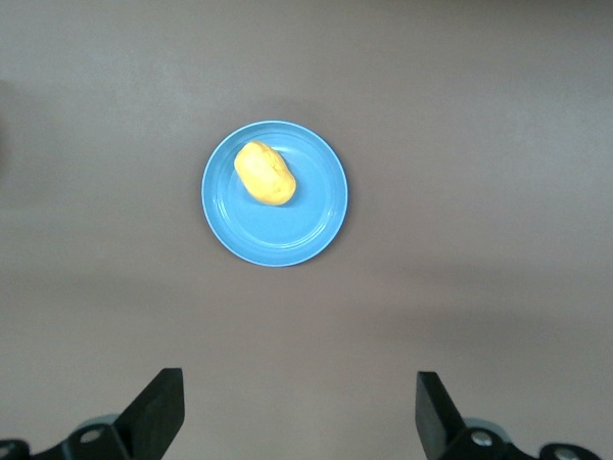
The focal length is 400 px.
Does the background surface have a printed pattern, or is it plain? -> Plain, with faint soft shadows
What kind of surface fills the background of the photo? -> A plain greyish-beige surface
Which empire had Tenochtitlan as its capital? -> Tenochtitlan was the capital of the Aztec Empire.
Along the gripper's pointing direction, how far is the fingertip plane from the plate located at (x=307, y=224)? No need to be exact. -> 0.40 metres.
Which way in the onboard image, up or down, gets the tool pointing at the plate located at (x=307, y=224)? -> Up.
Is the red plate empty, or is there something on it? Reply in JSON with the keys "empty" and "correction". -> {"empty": false, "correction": "The plate is blue, not red, and a yellow object is on it."}
